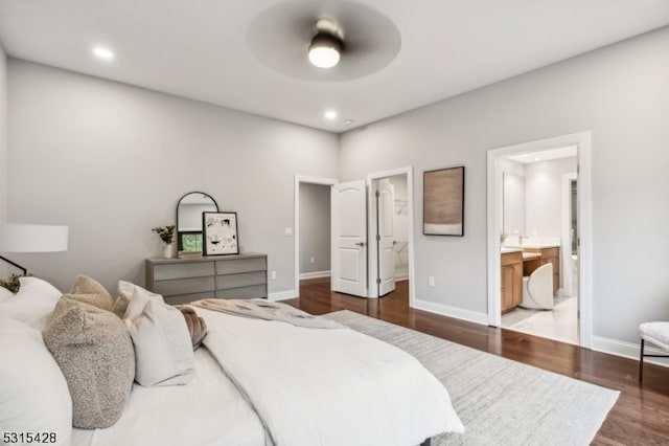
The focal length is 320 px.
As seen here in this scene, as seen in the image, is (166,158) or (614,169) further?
(166,158)

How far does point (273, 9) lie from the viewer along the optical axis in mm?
2498

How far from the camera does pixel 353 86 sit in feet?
13.0

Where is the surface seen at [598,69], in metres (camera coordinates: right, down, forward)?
(2.55, -1.48, 3.12)

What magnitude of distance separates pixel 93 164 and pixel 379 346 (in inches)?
151

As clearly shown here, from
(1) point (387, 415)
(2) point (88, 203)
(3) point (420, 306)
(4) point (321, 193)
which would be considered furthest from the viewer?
(4) point (321, 193)

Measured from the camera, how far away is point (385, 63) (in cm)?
319

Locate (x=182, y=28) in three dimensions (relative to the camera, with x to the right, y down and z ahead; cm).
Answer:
(-132, -168, 281)

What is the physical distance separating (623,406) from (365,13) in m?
3.36

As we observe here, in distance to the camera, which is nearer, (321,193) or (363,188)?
(363,188)

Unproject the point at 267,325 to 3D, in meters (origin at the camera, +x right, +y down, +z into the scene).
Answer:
(-0.43, 0.65, 2.06)

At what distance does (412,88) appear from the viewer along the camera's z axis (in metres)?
4.03

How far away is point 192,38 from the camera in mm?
2943

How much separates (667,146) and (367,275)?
12.7 ft

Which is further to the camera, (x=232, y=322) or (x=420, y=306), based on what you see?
(x=420, y=306)

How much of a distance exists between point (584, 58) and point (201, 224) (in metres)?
4.79

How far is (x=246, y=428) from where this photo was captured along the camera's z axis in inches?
44.6

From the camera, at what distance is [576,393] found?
7.64ft

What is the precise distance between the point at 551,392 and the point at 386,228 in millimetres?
3606

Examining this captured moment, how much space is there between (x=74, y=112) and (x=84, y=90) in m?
0.28

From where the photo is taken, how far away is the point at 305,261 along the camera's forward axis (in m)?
7.54

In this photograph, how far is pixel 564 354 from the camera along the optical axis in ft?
9.98

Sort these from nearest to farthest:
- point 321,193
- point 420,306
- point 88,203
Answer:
1. point 88,203
2. point 420,306
3. point 321,193
